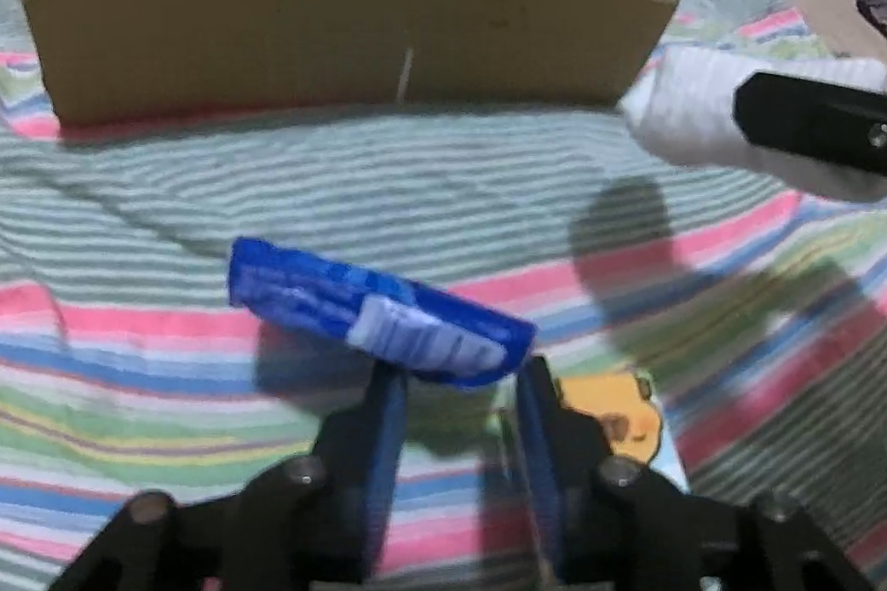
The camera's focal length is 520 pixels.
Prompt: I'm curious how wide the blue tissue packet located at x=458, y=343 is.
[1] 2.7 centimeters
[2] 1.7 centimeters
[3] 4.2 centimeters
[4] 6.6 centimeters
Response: [2]

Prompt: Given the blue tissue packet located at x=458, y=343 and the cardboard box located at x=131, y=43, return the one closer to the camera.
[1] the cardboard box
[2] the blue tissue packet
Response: [2]

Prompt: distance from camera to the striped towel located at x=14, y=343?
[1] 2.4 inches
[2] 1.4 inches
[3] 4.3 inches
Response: [3]

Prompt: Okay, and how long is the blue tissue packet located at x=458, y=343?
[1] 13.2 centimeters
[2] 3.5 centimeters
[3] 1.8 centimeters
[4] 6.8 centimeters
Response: [4]

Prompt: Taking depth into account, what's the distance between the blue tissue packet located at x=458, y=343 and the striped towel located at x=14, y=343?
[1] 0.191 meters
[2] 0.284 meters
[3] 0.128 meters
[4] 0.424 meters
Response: [3]

